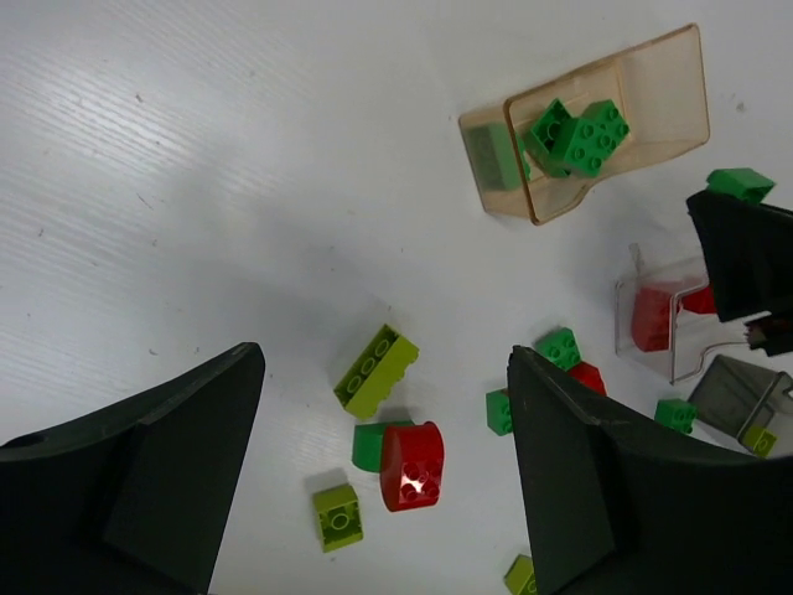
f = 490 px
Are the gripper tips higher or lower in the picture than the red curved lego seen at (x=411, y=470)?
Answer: Higher
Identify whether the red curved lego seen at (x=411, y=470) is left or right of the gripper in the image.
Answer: right
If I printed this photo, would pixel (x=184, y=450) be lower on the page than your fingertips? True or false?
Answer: True
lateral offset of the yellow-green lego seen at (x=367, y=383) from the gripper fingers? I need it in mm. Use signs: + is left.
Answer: 14
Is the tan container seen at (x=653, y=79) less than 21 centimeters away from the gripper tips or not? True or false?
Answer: False
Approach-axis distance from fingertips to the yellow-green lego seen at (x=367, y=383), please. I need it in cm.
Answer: 8.4
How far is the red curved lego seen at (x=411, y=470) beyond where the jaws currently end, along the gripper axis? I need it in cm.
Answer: 3.7
